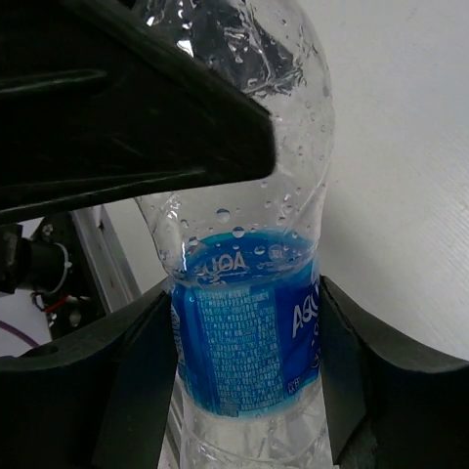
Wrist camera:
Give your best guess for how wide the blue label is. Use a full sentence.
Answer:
The breadth of the blue label is about 0.045 meters.
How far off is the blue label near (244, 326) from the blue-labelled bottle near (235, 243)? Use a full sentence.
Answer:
The segment joining the blue-labelled bottle near (235, 243) and the blue label near (244, 326) has a length of 0.024 meters.
